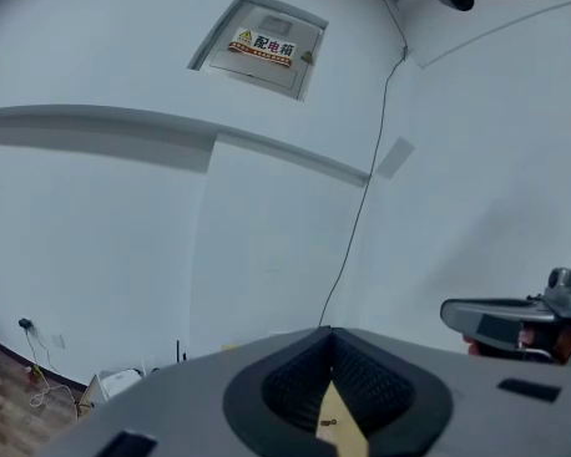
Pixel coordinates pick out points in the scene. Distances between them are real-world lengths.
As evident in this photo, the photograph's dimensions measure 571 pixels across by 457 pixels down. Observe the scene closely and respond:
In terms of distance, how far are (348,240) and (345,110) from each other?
0.598 m

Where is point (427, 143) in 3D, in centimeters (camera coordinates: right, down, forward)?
(57.1, -36.8, 60.5)

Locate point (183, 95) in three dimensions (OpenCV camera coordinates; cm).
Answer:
(-38.3, -46.9, 58.2)

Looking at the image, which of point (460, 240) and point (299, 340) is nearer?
point (299, 340)

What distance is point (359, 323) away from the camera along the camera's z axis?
0.816m

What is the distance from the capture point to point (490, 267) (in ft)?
1.084

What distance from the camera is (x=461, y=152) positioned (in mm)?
456

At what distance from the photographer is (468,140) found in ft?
1.417

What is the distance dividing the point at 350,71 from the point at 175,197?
3.173ft

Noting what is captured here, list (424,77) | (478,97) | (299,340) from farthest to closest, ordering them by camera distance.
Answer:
(424,77)
(478,97)
(299,340)

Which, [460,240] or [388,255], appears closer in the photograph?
[460,240]

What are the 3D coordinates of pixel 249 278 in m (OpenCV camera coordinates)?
(-0.144, 0.196, 0.744)

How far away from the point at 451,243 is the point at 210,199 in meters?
0.860

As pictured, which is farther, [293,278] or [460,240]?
[293,278]

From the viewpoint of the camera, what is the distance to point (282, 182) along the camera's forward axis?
742 mm

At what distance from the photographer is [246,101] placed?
2.076ft

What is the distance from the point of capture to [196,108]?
1.962 feet

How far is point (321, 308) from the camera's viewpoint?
32.59 inches

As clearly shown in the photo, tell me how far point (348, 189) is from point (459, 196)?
463 millimetres

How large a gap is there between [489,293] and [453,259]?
0.524 ft

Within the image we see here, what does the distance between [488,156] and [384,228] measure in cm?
51.0

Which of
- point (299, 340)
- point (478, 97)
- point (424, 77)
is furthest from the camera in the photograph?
point (424, 77)

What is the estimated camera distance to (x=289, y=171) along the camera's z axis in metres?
0.745
